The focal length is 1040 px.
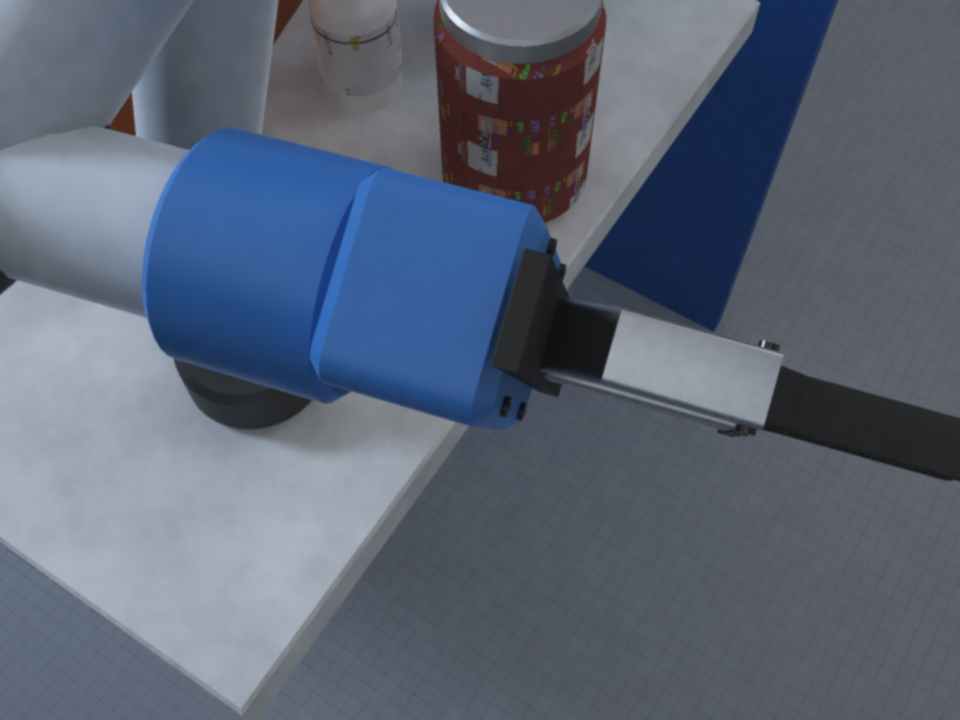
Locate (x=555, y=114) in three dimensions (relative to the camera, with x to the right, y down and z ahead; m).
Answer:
(0.039, -0.126, 0.533)

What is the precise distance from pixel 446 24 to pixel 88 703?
969 mm

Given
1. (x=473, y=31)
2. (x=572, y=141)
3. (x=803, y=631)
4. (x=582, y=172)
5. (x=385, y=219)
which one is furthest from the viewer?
(x=803, y=631)

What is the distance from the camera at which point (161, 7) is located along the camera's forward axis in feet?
0.823

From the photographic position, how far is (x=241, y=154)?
0.803ft

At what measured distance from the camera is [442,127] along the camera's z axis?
0.578 metres

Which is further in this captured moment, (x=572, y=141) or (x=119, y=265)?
(x=572, y=141)

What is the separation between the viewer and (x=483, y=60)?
0.507 m

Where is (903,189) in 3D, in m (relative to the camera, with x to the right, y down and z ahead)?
(0.628, -0.253, 1.543)

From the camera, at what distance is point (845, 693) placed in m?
1.181

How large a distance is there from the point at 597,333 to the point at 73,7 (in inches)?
5.61

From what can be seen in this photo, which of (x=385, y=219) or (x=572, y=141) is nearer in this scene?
(x=385, y=219)

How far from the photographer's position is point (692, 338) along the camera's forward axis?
0.719 feet

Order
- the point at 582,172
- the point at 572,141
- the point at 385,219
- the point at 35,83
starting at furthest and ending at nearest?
the point at 582,172
the point at 572,141
the point at 35,83
the point at 385,219

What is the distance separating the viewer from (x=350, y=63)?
62.6cm

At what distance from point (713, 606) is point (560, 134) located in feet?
2.727

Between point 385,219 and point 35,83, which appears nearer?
point 385,219

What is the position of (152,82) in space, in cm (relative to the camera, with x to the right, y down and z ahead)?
(-10.1, -8.6, 32.2)

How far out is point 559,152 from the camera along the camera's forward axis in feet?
1.840

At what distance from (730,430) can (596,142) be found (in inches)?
17.34

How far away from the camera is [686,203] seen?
125.1 cm

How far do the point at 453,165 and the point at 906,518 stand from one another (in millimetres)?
934

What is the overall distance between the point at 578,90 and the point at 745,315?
3.158 feet
